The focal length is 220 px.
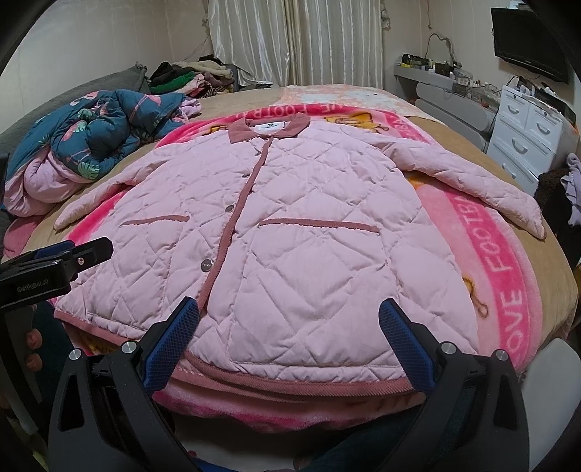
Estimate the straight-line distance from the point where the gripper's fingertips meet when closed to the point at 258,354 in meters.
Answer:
0.07

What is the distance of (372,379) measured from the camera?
142mm

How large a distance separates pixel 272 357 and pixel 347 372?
2.37 inches

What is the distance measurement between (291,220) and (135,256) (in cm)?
18.2

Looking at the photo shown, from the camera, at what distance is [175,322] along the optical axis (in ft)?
0.28

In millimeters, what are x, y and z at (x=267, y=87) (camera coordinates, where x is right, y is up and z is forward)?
(-248, 1759, 2156)

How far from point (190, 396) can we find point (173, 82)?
2.41 metres

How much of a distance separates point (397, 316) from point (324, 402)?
13.1cm

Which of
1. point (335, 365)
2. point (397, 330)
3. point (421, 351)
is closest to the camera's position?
point (421, 351)

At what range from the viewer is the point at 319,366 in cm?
15.1

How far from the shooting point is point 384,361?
146mm

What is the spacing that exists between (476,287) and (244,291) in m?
0.27

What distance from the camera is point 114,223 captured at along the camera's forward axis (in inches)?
10.29

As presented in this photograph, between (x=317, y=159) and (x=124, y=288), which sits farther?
(x=317, y=159)

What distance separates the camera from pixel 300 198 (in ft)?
0.98

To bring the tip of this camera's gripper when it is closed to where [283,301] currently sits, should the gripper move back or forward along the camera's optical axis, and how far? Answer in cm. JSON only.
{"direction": "forward", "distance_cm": 5.1}

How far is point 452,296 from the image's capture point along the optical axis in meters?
0.16

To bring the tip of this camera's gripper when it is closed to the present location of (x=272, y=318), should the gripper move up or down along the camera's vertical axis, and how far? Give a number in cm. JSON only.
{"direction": "down", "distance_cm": 2.8}

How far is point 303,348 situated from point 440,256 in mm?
178

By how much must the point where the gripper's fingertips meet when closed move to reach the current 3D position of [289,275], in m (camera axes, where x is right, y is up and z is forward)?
(0.000, 0.004, 0.070)

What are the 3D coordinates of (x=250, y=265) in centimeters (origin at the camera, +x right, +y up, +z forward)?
(-3.8, -2.6, 21.3)

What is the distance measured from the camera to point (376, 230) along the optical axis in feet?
0.81

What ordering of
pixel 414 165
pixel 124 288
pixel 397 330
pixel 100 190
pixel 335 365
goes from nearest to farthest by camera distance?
1. pixel 397 330
2. pixel 335 365
3. pixel 124 288
4. pixel 414 165
5. pixel 100 190

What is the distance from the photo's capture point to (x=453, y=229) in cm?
26.6

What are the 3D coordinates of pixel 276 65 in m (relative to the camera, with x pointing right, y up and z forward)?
(-0.144, 2.097, 2.090)

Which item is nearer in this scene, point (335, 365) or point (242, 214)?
point (335, 365)

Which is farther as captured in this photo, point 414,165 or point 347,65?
point 347,65
